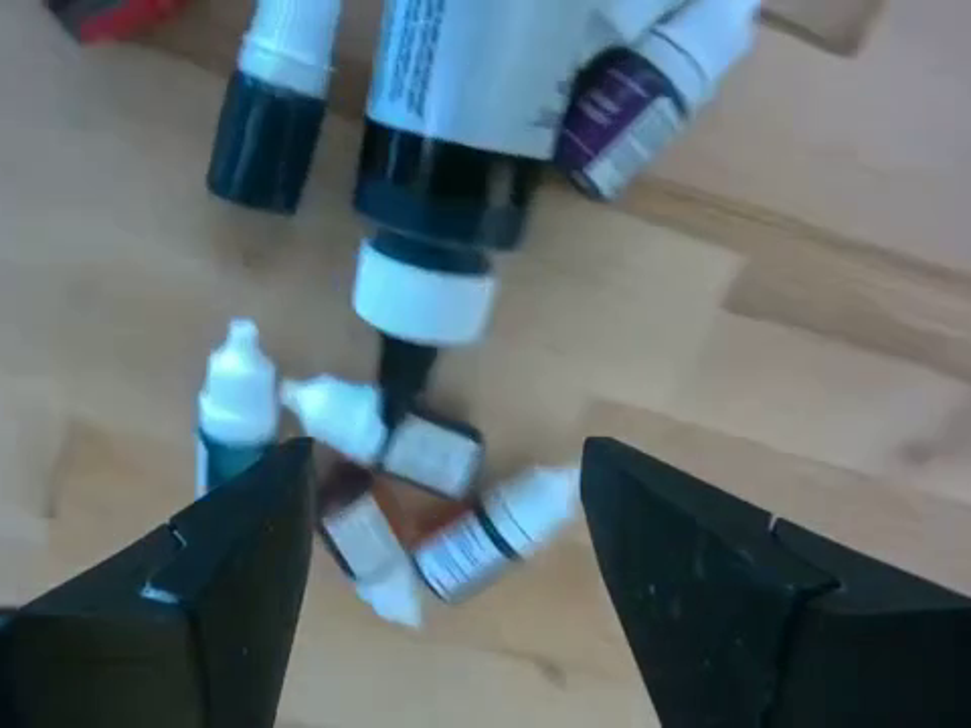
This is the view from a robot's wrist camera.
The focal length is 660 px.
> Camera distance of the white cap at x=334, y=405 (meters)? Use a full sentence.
In this image, the depth of the white cap at x=334, y=405 is roughly 0.149 meters.
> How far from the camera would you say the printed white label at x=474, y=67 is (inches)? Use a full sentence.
Relative to the camera, the printed white label at x=474, y=67 sits at a depth of 4.1 inches.
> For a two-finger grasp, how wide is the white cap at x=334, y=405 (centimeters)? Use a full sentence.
Side to side, the width of the white cap at x=334, y=405 is about 1.5 centimeters.
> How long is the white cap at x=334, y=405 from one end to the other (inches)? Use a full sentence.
End to end, the white cap at x=334, y=405 spans about 1.0 inches.
